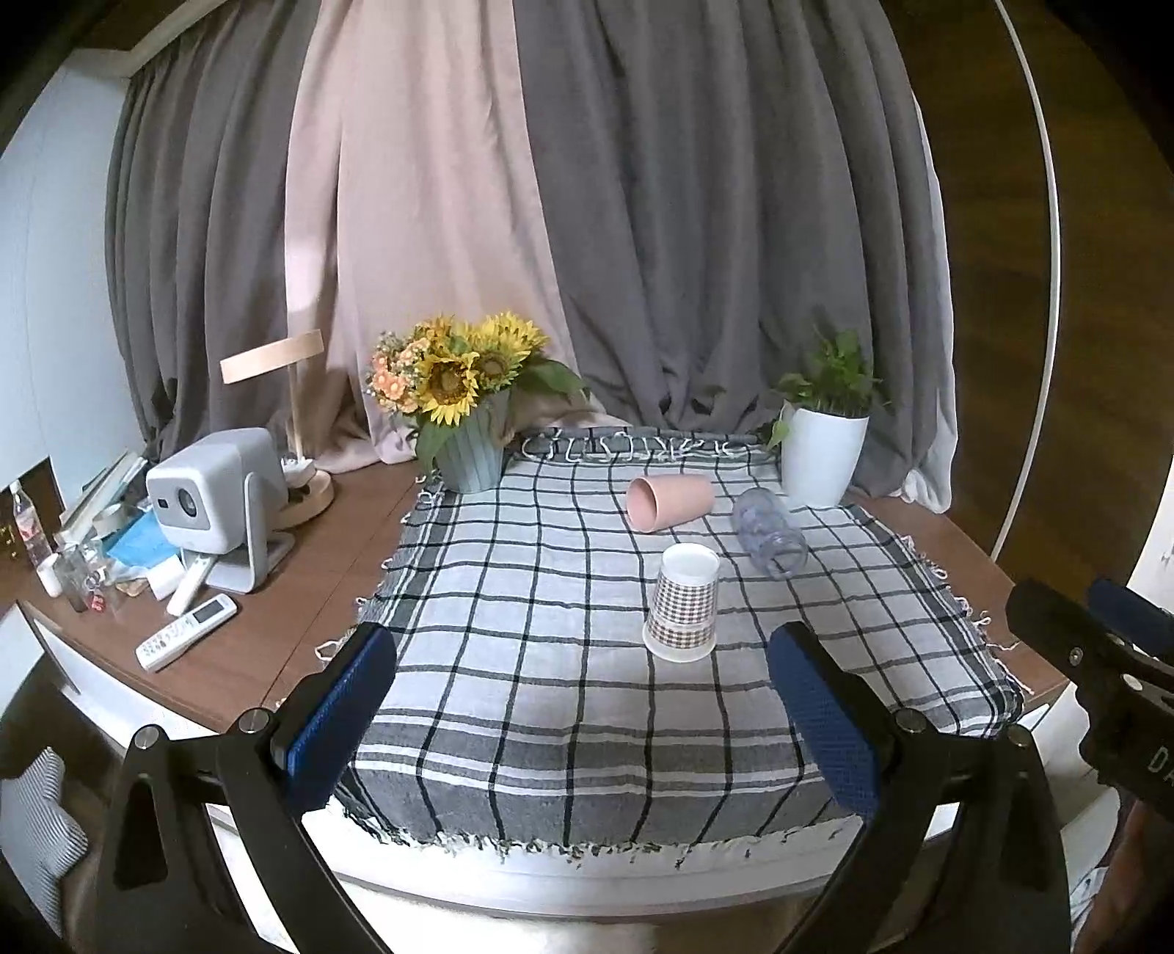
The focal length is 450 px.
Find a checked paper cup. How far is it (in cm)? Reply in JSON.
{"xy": [683, 604], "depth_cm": 37.0}
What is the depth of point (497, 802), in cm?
28.0
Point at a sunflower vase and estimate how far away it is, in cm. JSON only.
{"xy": [470, 448], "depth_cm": 65.8}
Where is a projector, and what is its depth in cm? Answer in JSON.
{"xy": [213, 500], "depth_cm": 39.1}
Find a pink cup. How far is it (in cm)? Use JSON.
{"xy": [670, 501], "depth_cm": 56.5}
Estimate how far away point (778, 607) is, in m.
0.45
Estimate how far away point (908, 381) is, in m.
0.56
